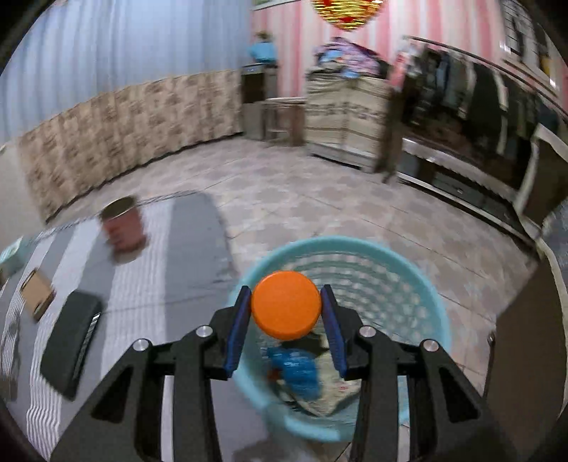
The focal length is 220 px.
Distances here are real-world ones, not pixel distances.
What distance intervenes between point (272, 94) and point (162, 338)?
9.298ft

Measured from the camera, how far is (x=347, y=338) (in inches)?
2.96

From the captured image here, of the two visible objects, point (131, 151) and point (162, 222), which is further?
point (131, 151)

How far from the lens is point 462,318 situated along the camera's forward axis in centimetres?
67.1

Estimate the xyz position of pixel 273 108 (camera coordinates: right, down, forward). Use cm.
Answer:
(-13.6, -149.8, 233.1)

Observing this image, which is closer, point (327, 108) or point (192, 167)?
point (327, 108)

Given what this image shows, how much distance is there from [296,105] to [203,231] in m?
2.37

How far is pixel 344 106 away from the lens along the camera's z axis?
1614 mm

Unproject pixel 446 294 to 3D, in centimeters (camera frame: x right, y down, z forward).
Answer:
(74.7, 28.4, 78.4)

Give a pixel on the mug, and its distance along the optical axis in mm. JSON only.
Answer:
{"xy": [122, 221], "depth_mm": 266}

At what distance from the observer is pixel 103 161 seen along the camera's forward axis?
159.0cm

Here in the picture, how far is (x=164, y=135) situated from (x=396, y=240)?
2.54 metres

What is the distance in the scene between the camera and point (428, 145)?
1.43m

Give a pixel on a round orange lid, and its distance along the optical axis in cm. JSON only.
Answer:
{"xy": [285, 304], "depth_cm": 10.9}

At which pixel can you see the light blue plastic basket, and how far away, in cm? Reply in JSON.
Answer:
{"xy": [419, 284], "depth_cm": 23.5}

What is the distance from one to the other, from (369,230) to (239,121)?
8.004ft

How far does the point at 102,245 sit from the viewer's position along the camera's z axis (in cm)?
30.3

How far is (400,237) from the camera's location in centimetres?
111.3

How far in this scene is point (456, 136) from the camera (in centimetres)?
140.4

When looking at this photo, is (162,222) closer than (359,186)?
Yes
